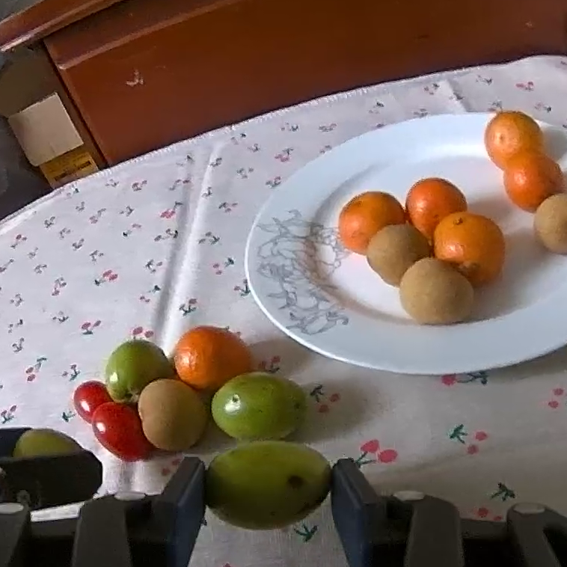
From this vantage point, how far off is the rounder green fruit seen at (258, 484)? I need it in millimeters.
It's 135 millimeters away.
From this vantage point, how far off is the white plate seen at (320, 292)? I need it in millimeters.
It's 256 millimeters away.
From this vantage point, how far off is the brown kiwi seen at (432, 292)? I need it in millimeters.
It's 212 millimeters away.
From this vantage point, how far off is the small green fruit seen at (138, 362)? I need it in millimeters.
It's 242 millimeters away.
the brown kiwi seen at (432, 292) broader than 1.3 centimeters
yes
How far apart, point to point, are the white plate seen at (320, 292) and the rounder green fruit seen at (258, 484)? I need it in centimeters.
The distance is about 13.7 centimeters.
